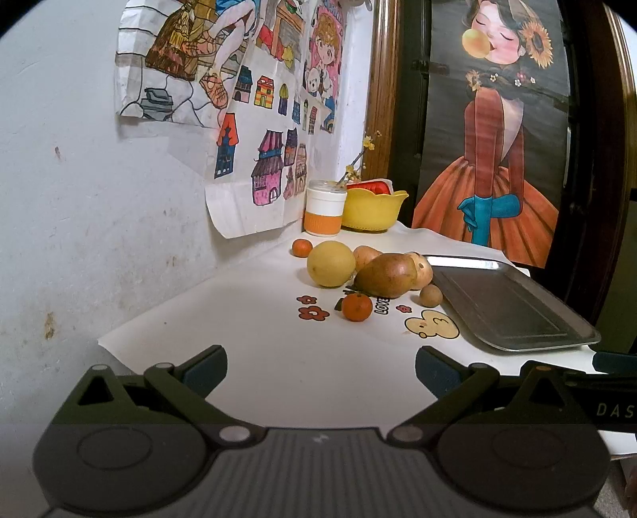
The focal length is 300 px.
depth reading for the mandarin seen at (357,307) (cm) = 27.8
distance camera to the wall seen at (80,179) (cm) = 15.0
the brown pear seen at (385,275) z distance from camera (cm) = 32.4
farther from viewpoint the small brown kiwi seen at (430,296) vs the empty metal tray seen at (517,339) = small brown kiwi
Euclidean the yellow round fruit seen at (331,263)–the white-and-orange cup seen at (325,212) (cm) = 27.1
